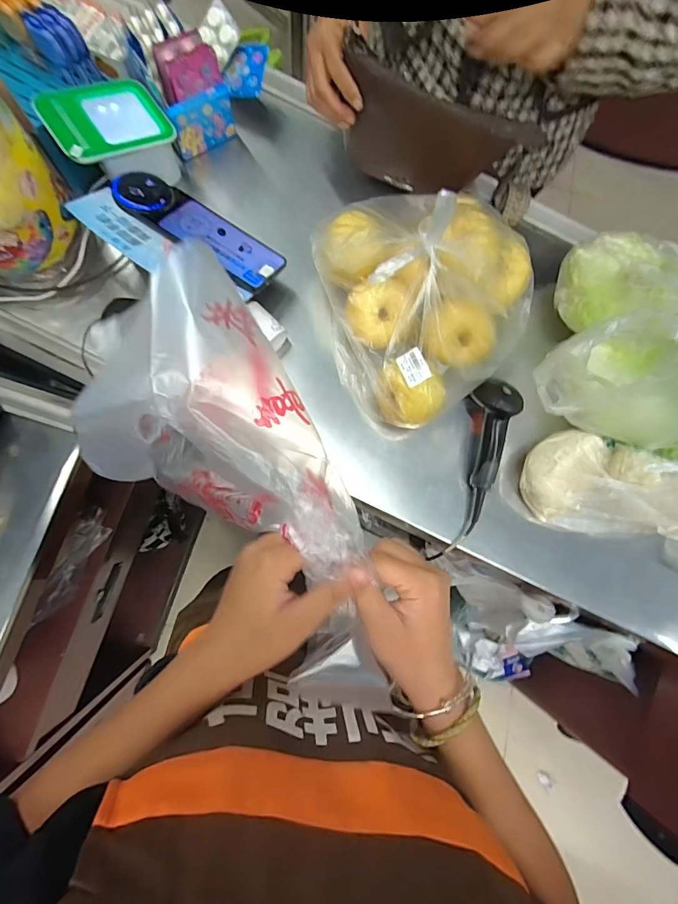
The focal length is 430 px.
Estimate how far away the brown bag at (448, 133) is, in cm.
56.0
